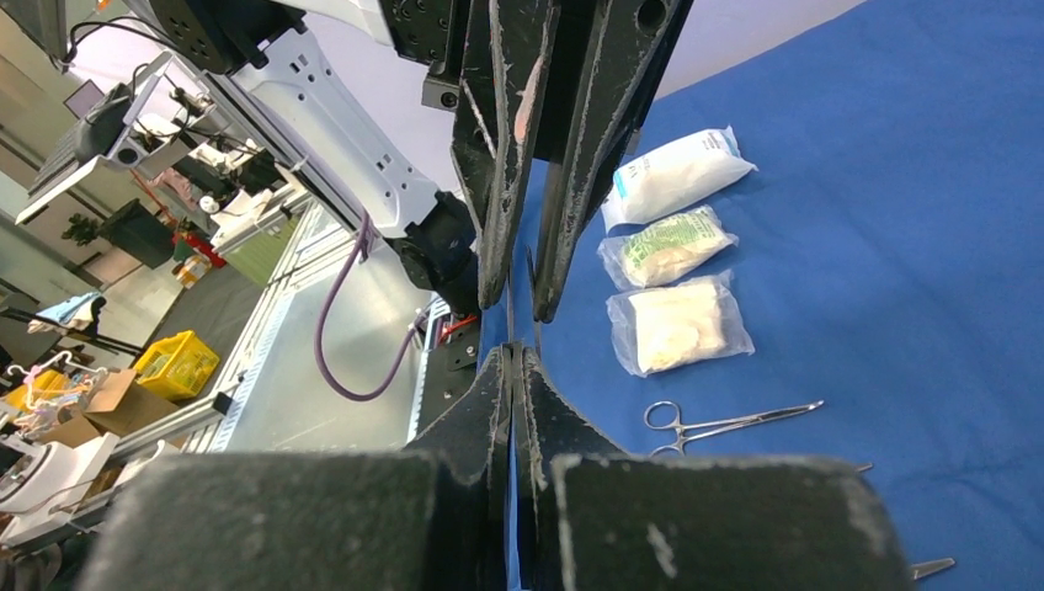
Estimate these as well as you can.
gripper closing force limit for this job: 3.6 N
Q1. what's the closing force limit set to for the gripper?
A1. 3.6 N

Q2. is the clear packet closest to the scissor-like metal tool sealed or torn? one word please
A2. sealed

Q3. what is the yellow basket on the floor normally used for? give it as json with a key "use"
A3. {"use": "holding and carrying things"}

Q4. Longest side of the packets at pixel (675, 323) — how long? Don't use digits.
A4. one hundred six millimetres

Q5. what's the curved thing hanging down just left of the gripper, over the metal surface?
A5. a purple cable

